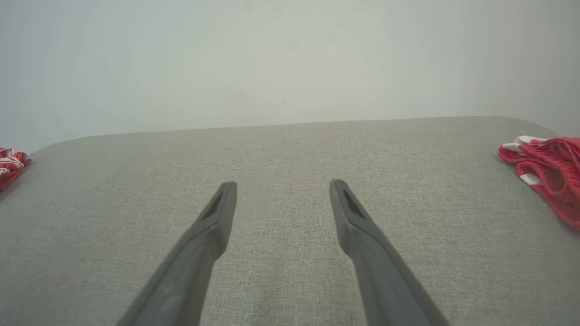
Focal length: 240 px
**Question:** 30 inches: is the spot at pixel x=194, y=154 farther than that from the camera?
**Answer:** No.

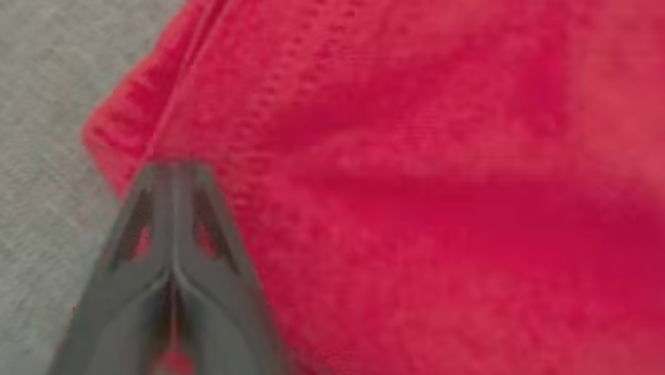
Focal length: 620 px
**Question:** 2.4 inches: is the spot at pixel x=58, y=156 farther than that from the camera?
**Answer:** Yes.

